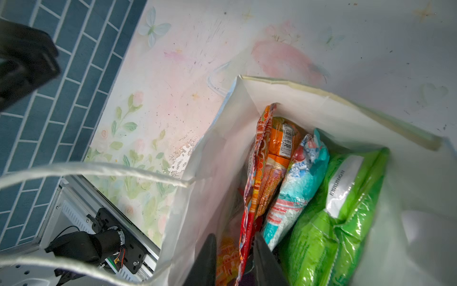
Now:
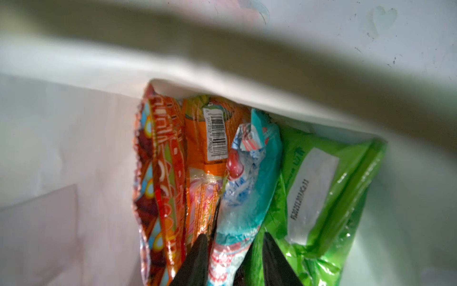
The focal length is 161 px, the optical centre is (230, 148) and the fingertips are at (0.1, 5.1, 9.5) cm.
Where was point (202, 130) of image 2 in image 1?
[279, 136]
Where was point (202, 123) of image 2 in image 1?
[281, 132]
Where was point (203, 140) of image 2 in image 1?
[278, 142]
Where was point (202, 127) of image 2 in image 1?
[280, 135]
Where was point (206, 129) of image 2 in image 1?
[282, 136]
